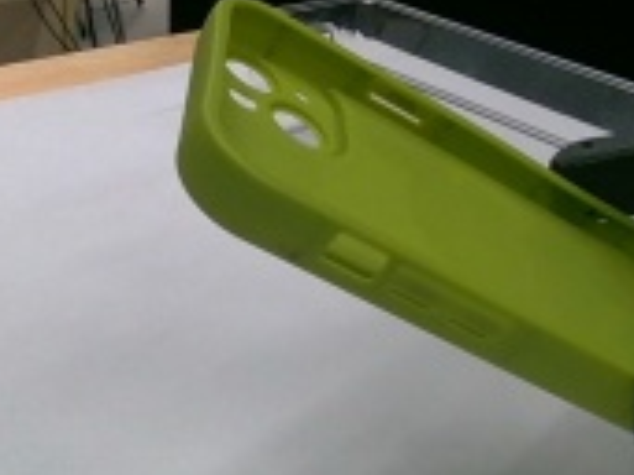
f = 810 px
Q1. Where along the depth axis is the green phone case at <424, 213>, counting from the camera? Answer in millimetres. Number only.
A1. 181

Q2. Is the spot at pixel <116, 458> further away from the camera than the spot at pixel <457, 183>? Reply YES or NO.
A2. YES.

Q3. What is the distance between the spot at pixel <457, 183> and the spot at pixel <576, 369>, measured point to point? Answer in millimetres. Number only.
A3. 58

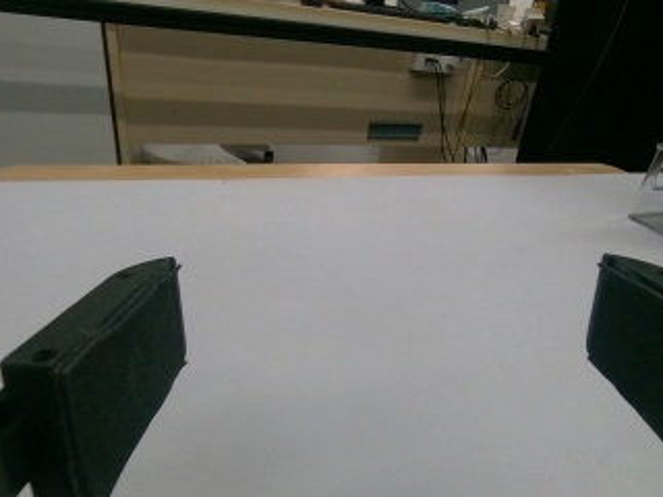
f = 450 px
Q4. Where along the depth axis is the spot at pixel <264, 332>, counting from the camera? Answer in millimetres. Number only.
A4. 231

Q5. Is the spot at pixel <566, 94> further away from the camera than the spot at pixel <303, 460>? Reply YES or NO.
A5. YES.

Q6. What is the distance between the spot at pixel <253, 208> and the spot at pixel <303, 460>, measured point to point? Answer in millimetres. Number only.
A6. 229

